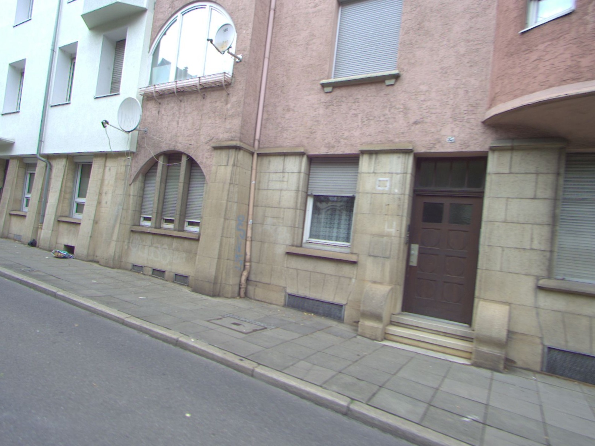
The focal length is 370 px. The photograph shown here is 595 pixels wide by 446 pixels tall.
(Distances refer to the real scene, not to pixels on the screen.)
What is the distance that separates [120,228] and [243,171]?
13.0 ft

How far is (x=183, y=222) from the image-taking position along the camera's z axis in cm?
873

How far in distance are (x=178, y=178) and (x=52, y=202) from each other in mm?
5039

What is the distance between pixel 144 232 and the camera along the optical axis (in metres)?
9.20

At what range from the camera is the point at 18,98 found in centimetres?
1385

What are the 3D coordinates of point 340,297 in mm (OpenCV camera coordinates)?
(816, 1364, 6983)

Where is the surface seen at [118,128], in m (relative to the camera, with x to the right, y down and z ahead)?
(-4.78, -2.43, 9.77)

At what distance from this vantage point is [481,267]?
5877 millimetres

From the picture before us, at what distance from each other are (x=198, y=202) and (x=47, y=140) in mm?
6693

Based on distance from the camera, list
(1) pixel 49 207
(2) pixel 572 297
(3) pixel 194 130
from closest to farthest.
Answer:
(2) pixel 572 297
(3) pixel 194 130
(1) pixel 49 207

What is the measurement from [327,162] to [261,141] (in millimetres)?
1662

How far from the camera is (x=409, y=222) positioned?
6715 mm

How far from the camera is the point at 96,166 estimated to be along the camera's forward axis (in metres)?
10.4

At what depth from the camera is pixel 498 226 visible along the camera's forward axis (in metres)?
5.79

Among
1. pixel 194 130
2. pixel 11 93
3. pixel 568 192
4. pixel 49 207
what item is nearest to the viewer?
pixel 568 192

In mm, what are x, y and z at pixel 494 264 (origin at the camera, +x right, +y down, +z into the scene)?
(3066, 628, 5776)

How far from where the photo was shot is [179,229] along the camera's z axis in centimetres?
866

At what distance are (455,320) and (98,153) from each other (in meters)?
9.91

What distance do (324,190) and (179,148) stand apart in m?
3.70

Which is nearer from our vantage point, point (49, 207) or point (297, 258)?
point (297, 258)

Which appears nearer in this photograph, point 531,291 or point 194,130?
point 531,291

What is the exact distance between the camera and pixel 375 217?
6.80 meters

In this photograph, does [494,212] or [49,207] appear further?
[49,207]
